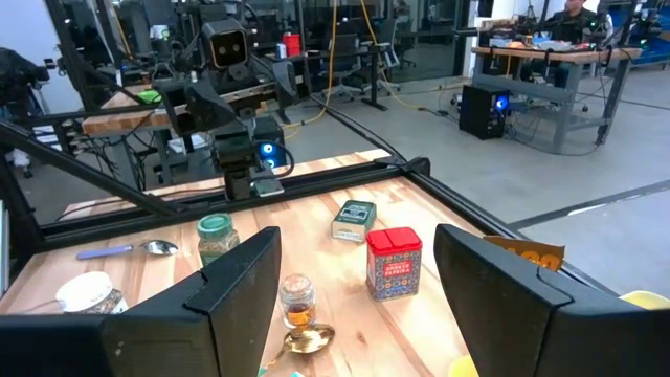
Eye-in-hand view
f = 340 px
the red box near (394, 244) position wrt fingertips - Right: 3 inches, then down: 6 inches, then forward: 11 inches
